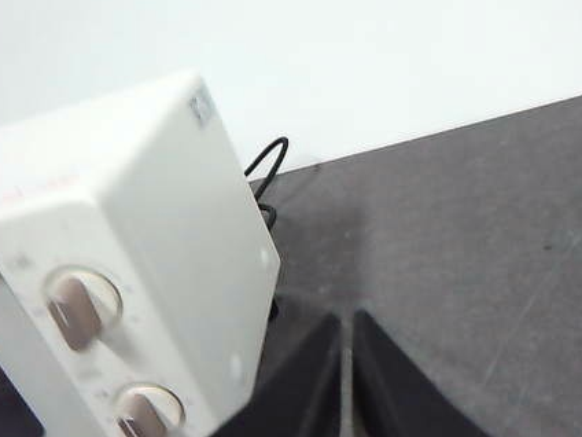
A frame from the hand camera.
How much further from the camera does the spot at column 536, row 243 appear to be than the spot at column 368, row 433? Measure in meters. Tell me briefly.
My estimate is 0.381m.
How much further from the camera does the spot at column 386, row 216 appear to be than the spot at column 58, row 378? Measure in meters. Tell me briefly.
My estimate is 0.256m.
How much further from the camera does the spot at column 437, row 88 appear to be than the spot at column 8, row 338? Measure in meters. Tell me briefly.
My estimate is 0.373m.
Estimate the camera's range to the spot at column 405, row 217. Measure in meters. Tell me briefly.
The spot at column 405, row 217 sits about 0.586m away.
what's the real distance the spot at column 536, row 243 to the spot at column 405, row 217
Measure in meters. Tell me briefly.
Somewhere around 0.136m.
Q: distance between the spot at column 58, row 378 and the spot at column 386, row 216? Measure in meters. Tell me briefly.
They're about 0.345m apart.
